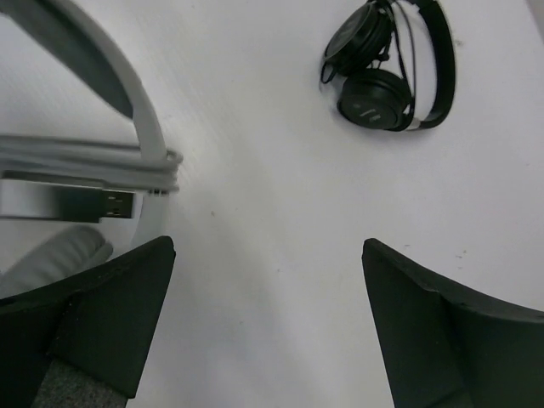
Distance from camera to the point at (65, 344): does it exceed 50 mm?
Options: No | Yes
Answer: Yes
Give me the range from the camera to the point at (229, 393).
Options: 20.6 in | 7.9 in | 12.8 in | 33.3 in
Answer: 12.8 in
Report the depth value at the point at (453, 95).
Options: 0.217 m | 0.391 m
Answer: 0.391 m
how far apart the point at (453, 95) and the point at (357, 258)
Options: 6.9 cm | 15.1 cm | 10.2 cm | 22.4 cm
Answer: 22.4 cm
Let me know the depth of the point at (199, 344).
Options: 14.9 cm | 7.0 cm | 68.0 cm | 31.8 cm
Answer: 31.8 cm
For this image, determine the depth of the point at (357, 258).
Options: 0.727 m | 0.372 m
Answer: 0.372 m
